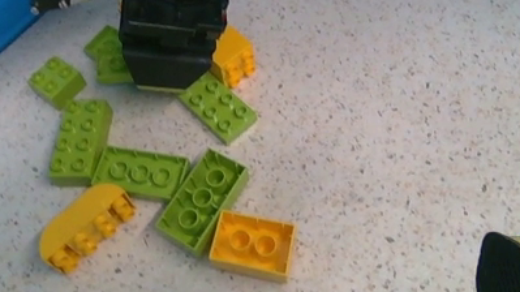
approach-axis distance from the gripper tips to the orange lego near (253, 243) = 0.163 m
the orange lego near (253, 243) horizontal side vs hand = right
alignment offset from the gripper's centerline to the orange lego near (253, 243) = right by 0.012 m, down by 0.160 m
